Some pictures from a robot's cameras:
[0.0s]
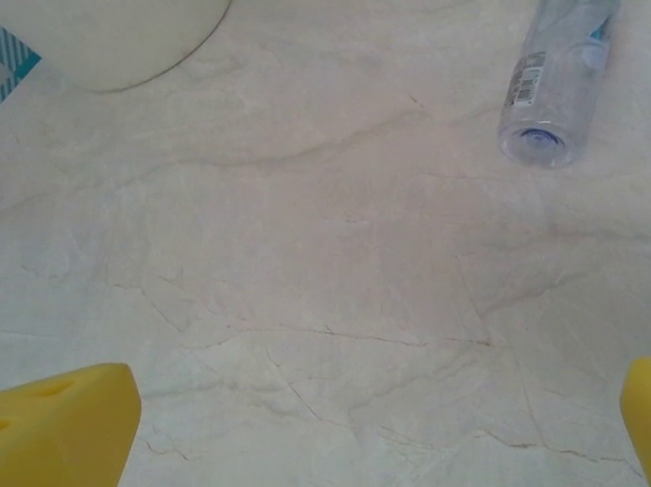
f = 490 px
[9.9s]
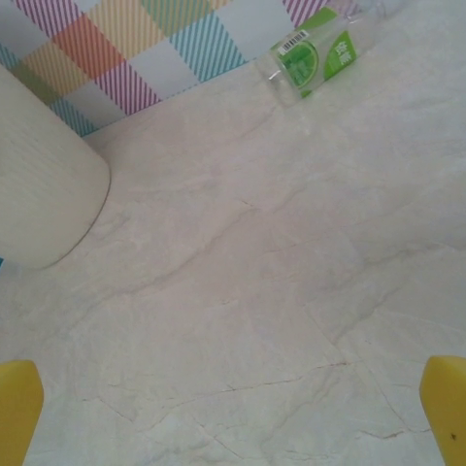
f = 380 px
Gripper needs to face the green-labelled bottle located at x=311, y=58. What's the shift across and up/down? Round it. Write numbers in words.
Nine centimetres to the right; six centimetres up
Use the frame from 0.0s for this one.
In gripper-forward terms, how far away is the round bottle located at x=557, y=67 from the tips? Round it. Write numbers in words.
Twenty-four centimetres
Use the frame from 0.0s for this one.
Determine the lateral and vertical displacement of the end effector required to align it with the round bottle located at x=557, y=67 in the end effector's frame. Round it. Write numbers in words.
Eleven centimetres to the right; two centimetres up
